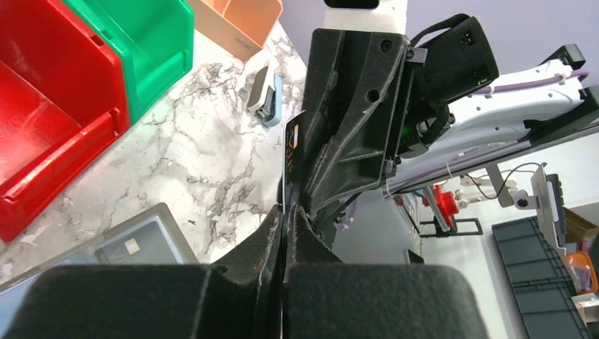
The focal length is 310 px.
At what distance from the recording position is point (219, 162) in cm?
37.6

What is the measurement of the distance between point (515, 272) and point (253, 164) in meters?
2.75

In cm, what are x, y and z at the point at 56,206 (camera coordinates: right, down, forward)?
(-18.2, 2.5, 22.3)

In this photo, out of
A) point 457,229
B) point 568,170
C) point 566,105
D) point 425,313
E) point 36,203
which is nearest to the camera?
point 425,313

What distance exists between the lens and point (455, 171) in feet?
2.59

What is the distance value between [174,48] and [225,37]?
0.480ft

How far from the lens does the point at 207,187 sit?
0.35 metres

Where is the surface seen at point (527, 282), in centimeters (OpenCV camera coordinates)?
(172.0, 83.3, 231.3)

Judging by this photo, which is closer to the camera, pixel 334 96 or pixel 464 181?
pixel 334 96

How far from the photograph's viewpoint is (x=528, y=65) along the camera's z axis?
60.8cm

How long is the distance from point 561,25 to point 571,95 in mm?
312

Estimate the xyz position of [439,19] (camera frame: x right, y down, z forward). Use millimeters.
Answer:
(283, -317, 625)

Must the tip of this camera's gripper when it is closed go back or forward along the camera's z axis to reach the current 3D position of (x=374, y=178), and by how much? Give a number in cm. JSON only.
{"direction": "forward", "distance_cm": 7.0}

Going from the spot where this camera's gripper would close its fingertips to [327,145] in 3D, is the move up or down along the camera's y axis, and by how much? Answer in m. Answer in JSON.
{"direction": "up", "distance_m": 0.035}

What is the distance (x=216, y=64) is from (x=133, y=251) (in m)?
0.29

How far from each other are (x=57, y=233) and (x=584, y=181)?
9.864 ft

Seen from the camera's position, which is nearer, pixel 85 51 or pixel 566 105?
pixel 85 51

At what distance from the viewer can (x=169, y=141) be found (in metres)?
0.33

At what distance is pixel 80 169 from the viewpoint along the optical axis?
0.21m

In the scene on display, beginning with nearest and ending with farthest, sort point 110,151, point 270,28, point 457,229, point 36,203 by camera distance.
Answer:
point 36,203 < point 110,151 < point 270,28 < point 457,229

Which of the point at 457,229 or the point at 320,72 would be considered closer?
the point at 320,72

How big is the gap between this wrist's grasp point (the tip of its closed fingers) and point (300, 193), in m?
0.02

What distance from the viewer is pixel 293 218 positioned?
4.74 inches

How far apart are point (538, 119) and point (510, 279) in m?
2.58

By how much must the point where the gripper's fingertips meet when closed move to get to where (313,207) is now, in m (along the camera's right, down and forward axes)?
(0.013, 0.000, 0.017)

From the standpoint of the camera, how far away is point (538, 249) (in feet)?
7.86

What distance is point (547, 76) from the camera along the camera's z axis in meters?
0.36
